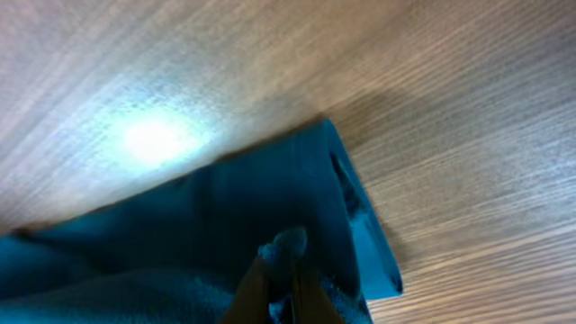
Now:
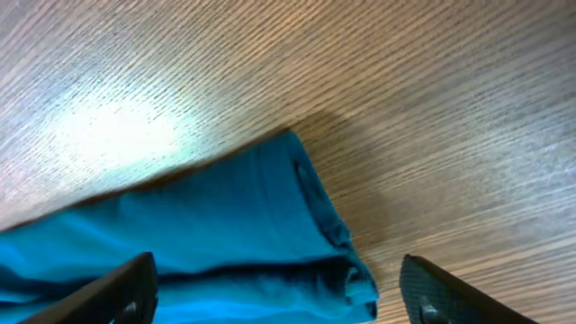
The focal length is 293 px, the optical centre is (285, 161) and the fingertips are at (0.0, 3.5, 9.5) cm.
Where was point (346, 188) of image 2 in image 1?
[377, 178]
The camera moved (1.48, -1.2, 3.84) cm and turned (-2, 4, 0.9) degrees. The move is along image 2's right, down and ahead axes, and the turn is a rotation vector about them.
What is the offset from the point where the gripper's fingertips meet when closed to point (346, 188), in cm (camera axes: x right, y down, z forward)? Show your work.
Match in image 1: (377, 178)
Lens distortion: small
Without the rotation = (377, 178) rotated by (2, -4, -0.9) degrees = (355, 166)
Parallax in y = 166 - 188 = -22 px
Pixels from centre = 166 - 161 = 5 px
Depth = (focal length · move down - pixels from centre · move ahead) / parallax = (293 · (-1.2) - 5 · 3.84) / (-22) = (-351.6 - 19.2) / (-22) = -370.8 / (-22) = 16.9 cm
Right of the camera = (x - centre x) · depth / focal length = (346 - 285) · 16.9 / 293 = 3.5 cm
Down from the camera = (y - centre y) · depth / focal length = (188 - 161) · 16.9 / 293 = 1.6 cm
Offset = (right, down, depth) - fingertips = (3.5, 1.6, 16.9) - (0.0, 3.5, 9.5) = (3.5, -1.9, 7.4) cm
Would the fingertips close on that exact spot? no
